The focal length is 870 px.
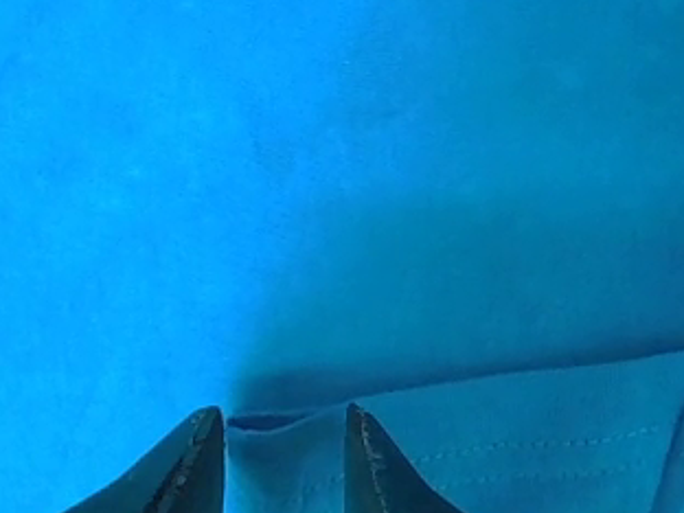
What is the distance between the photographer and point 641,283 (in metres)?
0.15

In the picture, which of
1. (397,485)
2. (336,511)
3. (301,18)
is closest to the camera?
(397,485)

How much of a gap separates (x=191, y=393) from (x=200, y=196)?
0.04m

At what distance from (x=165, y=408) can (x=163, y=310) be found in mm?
20

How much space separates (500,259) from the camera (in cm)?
15.0

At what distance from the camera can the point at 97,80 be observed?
14.2 cm

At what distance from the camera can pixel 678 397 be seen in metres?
0.15

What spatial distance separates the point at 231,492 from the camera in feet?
0.52

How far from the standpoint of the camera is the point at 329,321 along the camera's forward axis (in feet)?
0.50

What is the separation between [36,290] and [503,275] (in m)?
0.08

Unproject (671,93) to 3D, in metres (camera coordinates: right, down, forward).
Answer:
(0.053, -0.026, 0.142)

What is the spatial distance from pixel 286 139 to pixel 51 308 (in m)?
0.05

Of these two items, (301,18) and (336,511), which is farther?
(336,511)

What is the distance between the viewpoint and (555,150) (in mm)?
145

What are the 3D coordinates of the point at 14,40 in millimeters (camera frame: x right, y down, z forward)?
(-53, -35, 140)

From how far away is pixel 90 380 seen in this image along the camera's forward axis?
15.7 centimetres

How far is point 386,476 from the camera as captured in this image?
0.11m

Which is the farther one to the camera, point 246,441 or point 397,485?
point 246,441

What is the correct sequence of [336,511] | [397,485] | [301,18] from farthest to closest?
[336,511], [301,18], [397,485]

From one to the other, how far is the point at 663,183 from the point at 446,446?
2.31 inches

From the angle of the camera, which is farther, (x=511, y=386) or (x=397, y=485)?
(x=511, y=386)

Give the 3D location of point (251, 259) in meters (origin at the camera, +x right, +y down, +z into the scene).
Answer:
(-0.016, 0.001, 0.150)

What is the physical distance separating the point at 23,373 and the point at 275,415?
0.05m
